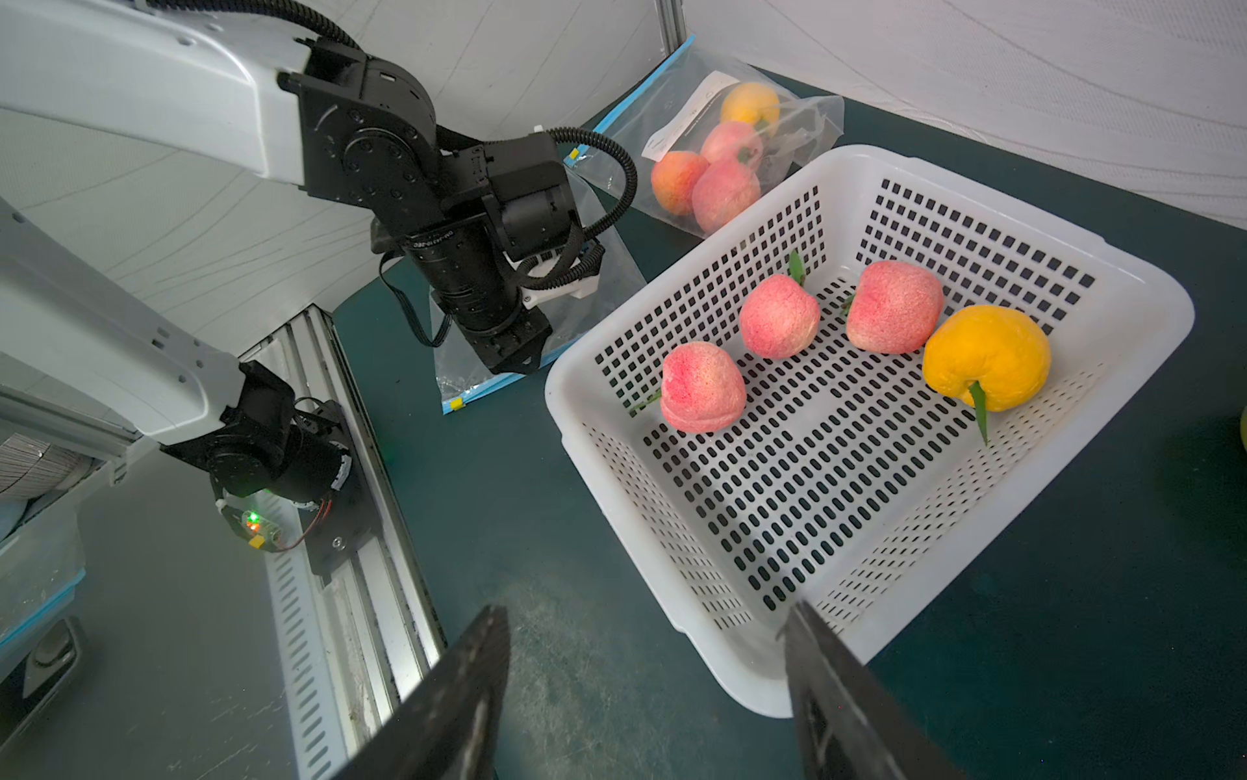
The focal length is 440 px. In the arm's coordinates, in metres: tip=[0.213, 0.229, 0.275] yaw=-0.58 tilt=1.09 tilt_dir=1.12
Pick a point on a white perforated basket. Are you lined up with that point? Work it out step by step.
White perforated basket: pixel (762, 695)
Going straight down, the gripper lands at: (713, 677)
Error right in the image ~ 0.023 m
Error up in the image ~ -0.006 m
Image right, in the arm's axes = (cos(yaw), sin(yaw)) = (cos(-0.58), sin(-0.58)) = (0.836, -0.548)
Image up, in the arm's axes = (-sin(yaw), cos(yaw)) = (0.548, 0.836)
Move = error right * image right + error up * image up = 0.023 * (0.836, -0.548) + (-0.006) * (0.548, 0.836) = (0.016, -0.018) m
New position = tip + move = (0.213, 0.229) + (0.016, -0.018) = (0.229, 0.211) m
Distance to move = sqrt(0.016**2 + (-0.018)**2) = 0.024 m
Lined up (within 0.02 m)? 0.024 >= 0.02, so no
